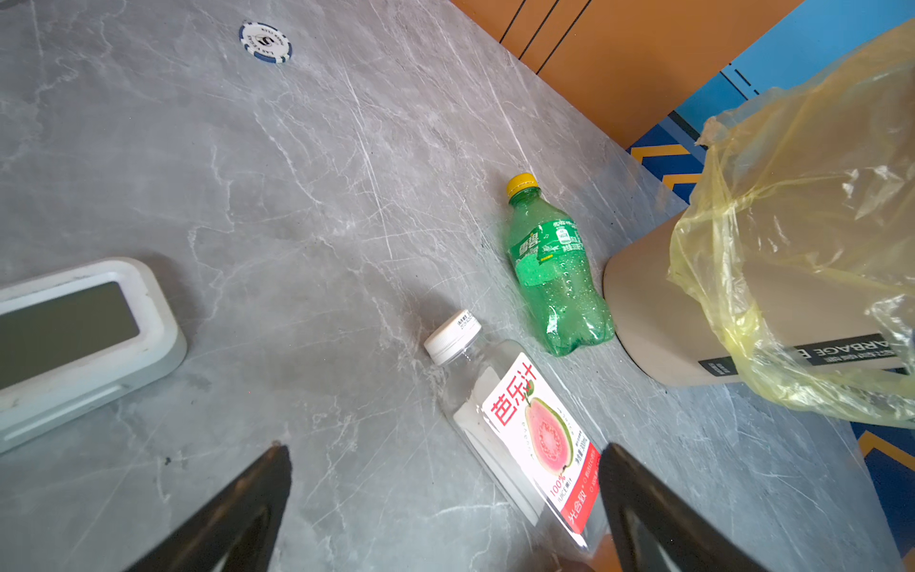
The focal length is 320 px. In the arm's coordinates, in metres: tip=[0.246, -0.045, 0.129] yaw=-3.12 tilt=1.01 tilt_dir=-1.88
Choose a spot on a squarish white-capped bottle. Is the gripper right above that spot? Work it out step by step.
Squarish white-capped bottle: pixel (515, 425)
Going straight down, the gripper lands at: (347, 460)
Gap right in the image ≈ 0.089 m
Gap up in the image ≈ 0.018 m
Image right, in the arm's axes = (cos(yaw), sin(yaw)) = (cos(-3.12), sin(-3.12)) = (-1.000, -0.022)
Image up, in the arm's axes = (-sin(yaw), cos(yaw)) = (0.022, -1.000)
Move = gap right * image right + gap up * image up = 0.089 * (-1.000, -0.022) + 0.018 * (0.022, -1.000) = (-0.089, -0.020) m
New position = tip + move = (0.246, -0.045) + (-0.089, -0.020) = (0.157, -0.065) m
Distance to move = sqrt((-0.089)^2 + (-0.020)^2) = 0.091 m
Lined up (within 0.02 m)? 0.091 >= 0.02, so no
